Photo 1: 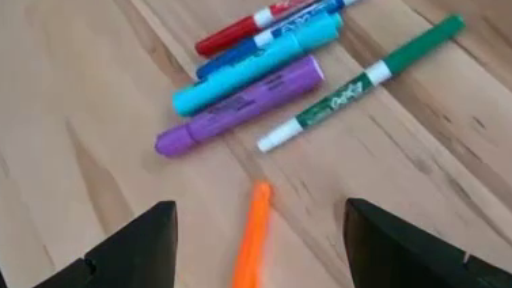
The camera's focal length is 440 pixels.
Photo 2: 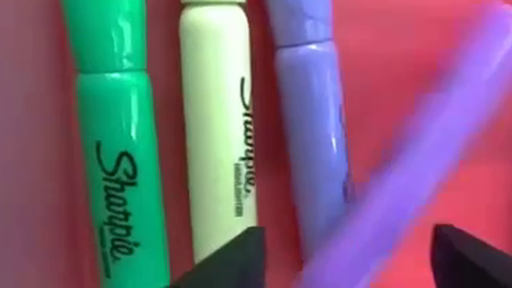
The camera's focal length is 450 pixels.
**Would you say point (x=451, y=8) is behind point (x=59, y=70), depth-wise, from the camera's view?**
yes

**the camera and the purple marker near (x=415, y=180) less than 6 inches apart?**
yes

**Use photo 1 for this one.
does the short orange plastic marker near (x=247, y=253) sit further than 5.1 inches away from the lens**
yes

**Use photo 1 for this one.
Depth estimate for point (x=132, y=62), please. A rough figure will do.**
Maybe 13 inches.

